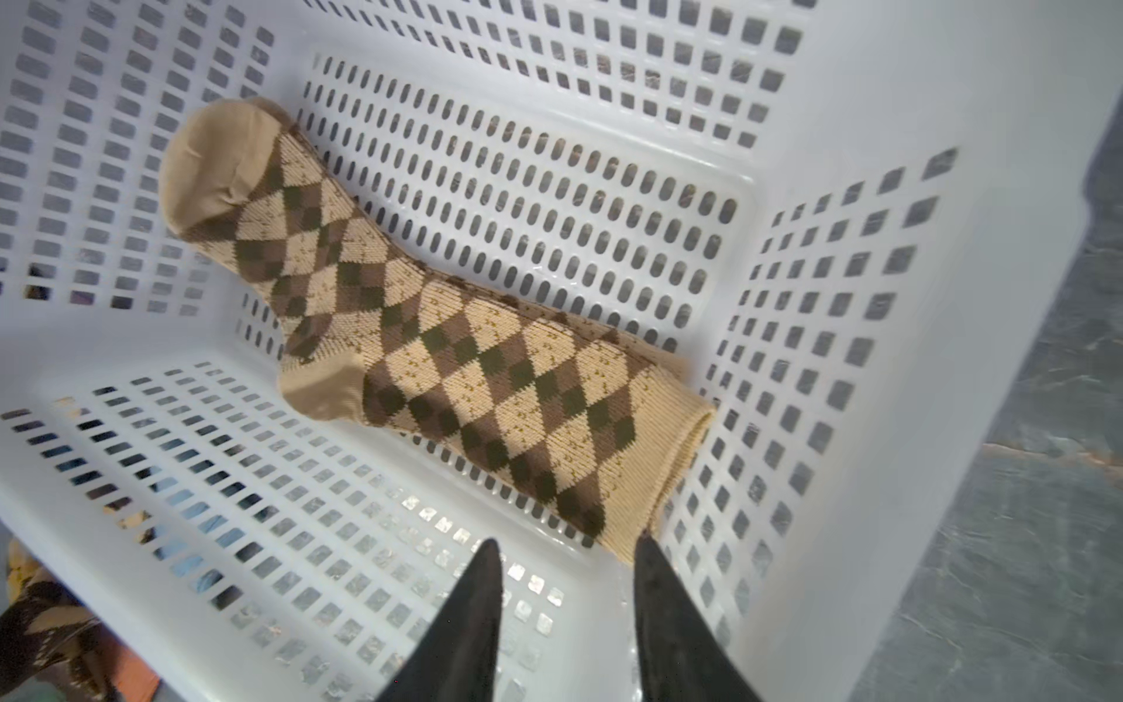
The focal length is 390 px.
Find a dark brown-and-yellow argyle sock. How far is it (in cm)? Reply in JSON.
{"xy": [547, 396], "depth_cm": 17.8}
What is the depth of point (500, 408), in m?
0.18
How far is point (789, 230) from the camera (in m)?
0.14
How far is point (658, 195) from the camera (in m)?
0.17
